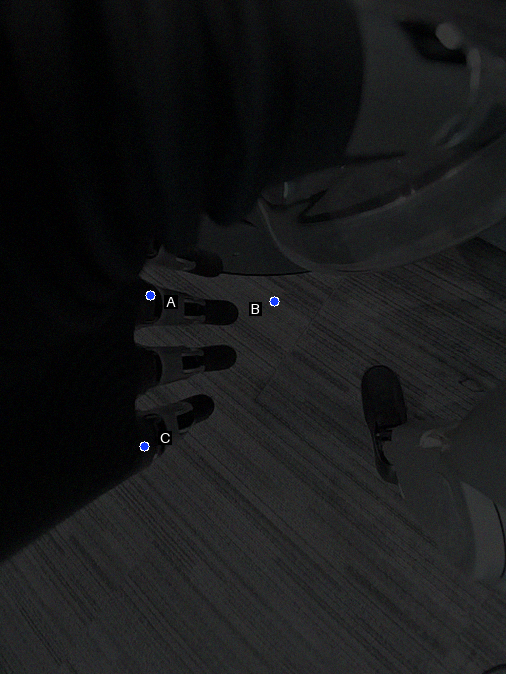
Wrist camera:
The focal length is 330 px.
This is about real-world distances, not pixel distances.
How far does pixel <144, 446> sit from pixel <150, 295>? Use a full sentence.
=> The distance from pixel <150, 295> to pixel <144, 446> is 2.1 in.
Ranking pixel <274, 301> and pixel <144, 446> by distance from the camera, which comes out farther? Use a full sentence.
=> From the camera's viewpoint, the farther of pixel <274, 301> and pixel <144, 446> is pixel <274, 301>.
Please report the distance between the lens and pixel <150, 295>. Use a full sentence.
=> Pixel <150, 295> has a depth from the camera of 4.7 in.
